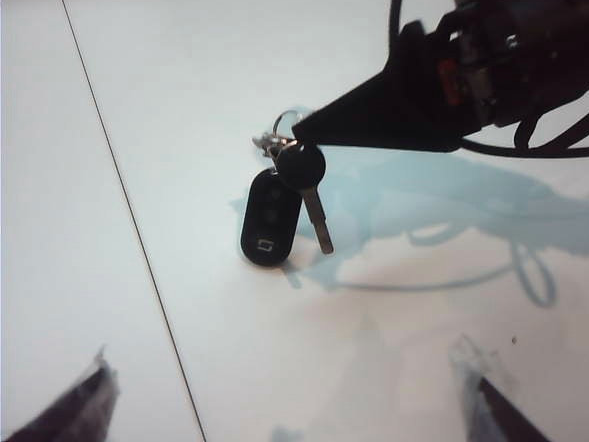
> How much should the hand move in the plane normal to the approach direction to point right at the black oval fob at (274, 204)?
Left by 1.1 inches; down by 2.5 inches.
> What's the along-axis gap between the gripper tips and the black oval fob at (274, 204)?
Around 7.5 inches.
